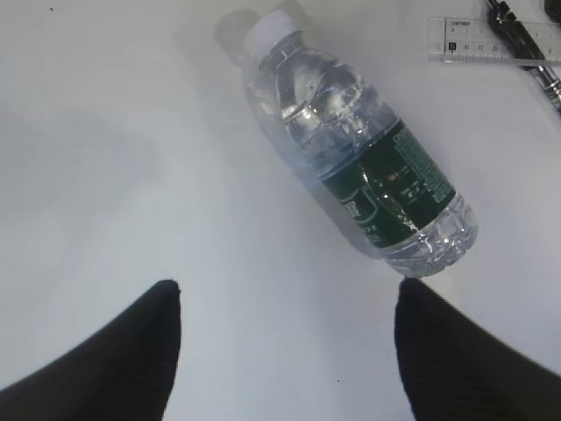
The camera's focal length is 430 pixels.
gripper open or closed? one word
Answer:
Open
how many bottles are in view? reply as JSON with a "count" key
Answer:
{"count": 1}
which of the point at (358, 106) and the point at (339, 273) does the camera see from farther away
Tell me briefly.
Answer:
My answer is the point at (339, 273).
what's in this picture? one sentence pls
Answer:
A clear plastic bottle with a green label and white cap lies on a pale surface, with a clear ruler and a black pen-like item at the top right and two dark gripper fingers at the bottom.
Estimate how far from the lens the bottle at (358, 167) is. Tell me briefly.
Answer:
Roughly 9.4 inches.
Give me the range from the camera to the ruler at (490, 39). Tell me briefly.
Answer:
About 11.6 inches from the camera.
